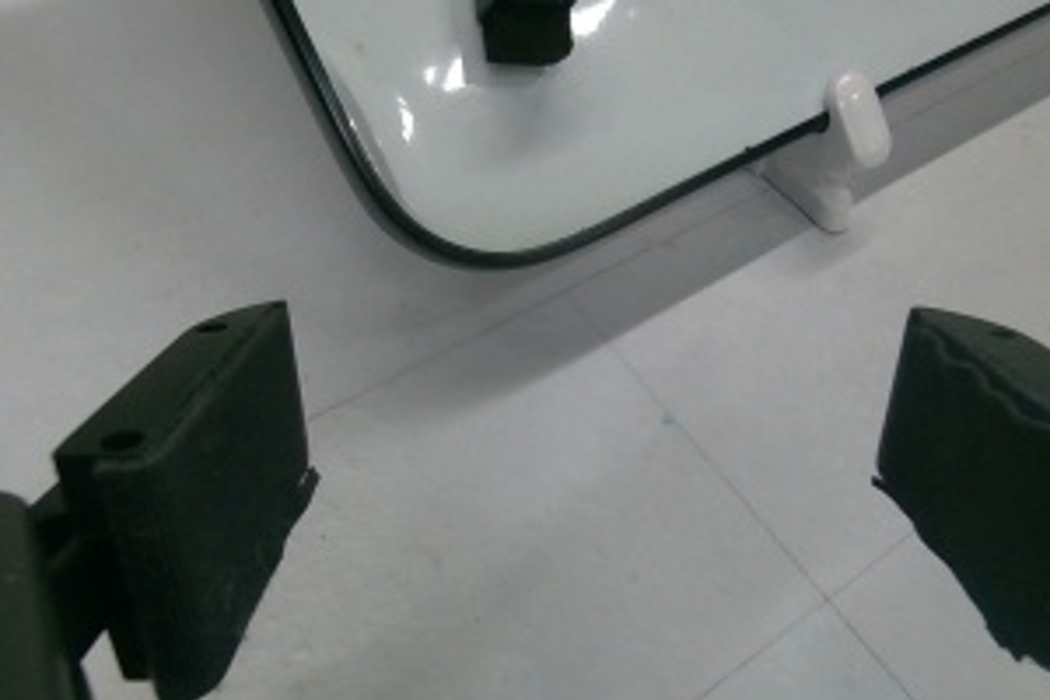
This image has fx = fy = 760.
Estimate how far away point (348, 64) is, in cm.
13.3
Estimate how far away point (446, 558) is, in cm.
15.2
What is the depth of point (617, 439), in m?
0.168
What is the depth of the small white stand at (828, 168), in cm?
18.9
